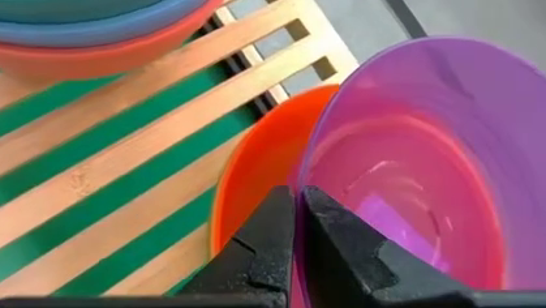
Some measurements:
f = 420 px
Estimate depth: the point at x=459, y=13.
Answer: Approximately 170.1 cm
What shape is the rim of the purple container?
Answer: Round
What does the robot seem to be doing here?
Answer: It seems to be handling a purple container, perhaps to stack or unstack it.
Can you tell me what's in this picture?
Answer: A dark gripper is at the rim of a translucent purple container, with an orange one beside it, a stack of colorful bowls at the upper left, and a slatted wooden rack over a green surface.
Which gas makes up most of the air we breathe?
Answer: Nitrogen
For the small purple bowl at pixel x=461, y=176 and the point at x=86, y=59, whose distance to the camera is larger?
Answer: The small purple bowl at pixel x=461, y=176
